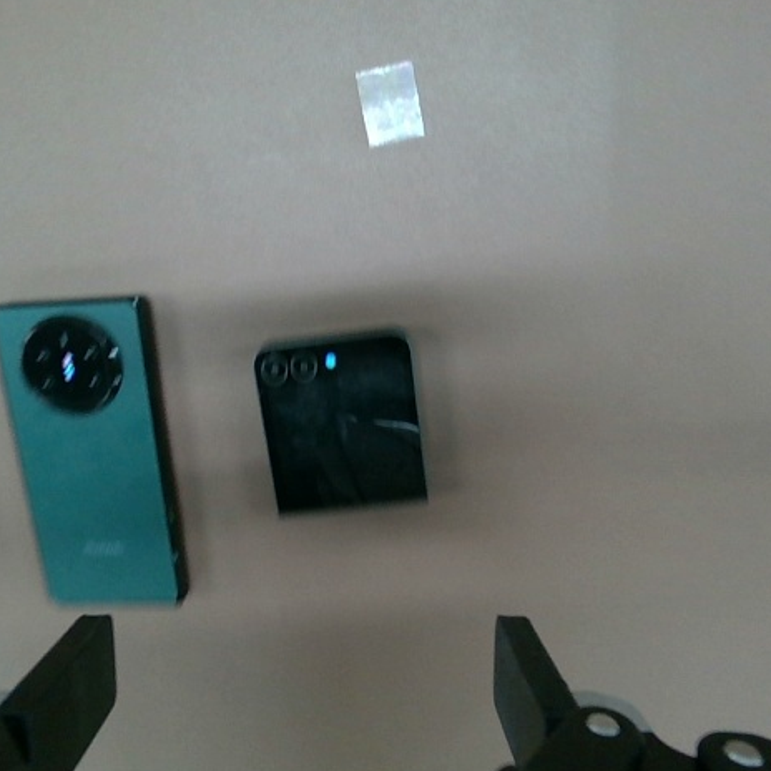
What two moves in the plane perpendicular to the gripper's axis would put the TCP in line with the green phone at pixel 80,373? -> 11 centimeters to the left, 6 centimeters up
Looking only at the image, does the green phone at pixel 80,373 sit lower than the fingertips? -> no
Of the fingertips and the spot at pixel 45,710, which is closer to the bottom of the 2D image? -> the spot at pixel 45,710
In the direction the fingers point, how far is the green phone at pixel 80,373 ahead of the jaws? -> ~13 centimeters
